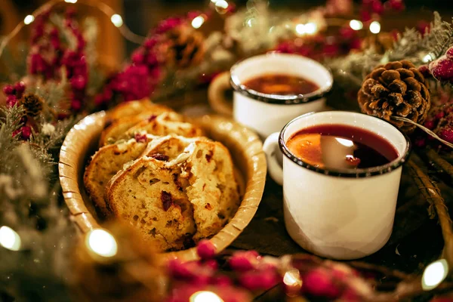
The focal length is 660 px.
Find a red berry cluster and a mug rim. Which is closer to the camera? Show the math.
Red berry cluster: pixel (143, 65), depth ≈ 58.0 cm
Mug rim: pixel (348, 172), depth ≈ 40.4 cm
Comparison: 40.4 < 58.0
Closer: mug rim
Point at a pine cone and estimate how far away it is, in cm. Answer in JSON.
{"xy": [395, 94], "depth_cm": 45.0}
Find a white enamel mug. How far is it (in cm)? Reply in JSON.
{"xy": [337, 192], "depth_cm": 41.3}
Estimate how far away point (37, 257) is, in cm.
37.6
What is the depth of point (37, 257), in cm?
37.6
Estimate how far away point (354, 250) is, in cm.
43.5
